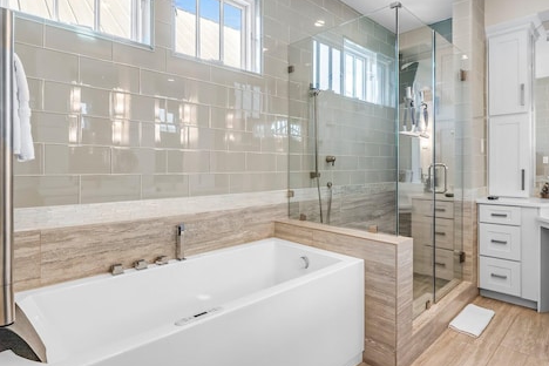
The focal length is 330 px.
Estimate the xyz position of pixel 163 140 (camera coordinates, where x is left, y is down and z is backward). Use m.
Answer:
(0.72, -0.28, -2.14)

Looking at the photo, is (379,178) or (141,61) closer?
(141,61)

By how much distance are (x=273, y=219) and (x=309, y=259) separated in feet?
1.97

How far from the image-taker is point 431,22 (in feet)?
13.3

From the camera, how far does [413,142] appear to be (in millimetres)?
2628

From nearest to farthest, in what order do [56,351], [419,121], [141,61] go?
[56,351], [141,61], [419,121]

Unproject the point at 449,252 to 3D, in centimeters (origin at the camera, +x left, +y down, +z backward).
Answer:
(-161, 63, -310)

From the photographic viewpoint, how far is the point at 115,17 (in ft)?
6.61

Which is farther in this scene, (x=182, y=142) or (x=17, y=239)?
(x=182, y=142)

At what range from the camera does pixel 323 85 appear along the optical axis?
2.99 metres

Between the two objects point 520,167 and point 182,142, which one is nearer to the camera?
point 182,142

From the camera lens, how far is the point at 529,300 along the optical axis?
2.94m

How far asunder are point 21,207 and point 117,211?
46 cm

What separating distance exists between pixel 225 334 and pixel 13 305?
0.75 m

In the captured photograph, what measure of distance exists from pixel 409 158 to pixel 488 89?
1546mm

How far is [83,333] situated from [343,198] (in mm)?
2077

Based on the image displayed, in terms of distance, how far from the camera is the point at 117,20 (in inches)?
79.6

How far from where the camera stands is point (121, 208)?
1971mm

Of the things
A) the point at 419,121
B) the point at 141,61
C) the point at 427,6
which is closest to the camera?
the point at 141,61

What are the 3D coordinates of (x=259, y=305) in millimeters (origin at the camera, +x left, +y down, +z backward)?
(67, 547, -1513)

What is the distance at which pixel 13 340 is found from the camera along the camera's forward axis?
1.12 meters

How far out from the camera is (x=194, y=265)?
219 cm

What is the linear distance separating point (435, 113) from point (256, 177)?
1628 mm
